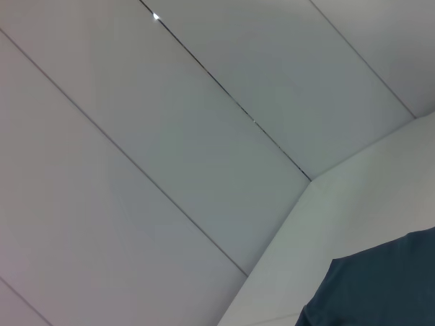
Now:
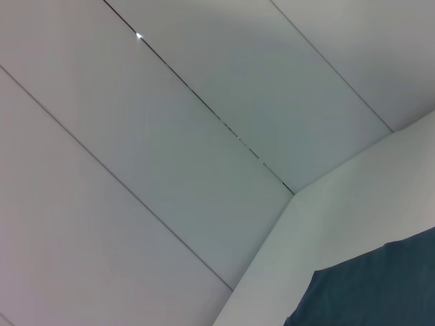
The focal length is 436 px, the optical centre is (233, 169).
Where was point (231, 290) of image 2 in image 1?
[245, 275]
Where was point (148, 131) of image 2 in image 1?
[164, 115]
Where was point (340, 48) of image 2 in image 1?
[363, 30]
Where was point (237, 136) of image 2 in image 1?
[254, 121]
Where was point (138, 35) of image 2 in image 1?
[155, 16]
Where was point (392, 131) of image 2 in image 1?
[415, 117]
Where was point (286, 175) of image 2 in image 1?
[303, 161]
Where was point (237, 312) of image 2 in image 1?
[252, 298]
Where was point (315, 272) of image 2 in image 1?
[333, 260]
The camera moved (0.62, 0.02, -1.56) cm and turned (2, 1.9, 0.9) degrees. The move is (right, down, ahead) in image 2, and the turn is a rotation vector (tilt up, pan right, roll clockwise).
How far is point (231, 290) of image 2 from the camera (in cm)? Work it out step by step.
Same point in image 1: (245, 275)
Lens distortion: small
Without the rotation = (245, 275) rotated by (-2, -1.9, -0.9) degrees = (232, 291)
Shift in x = 232 - 231 = 1 px, too small to triangulate
Estimated depth ~ 120.0 cm
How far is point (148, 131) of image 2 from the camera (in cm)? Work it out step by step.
Same point in image 1: (164, 115)
Lens distortion: small
Without the rotation = (164, 115) rotated by (-2, -1.9, -0.9) degrees = (149, 131)
Shift in x = 149 - 148 = 1 px, too small to triangulate
Estimated depth ~ 127.0 cm
